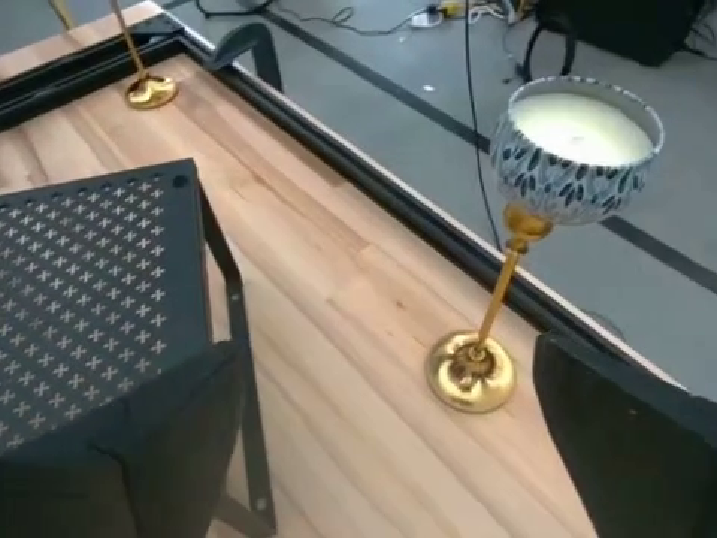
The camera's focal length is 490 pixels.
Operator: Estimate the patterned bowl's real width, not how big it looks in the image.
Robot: 5.6 centimeters
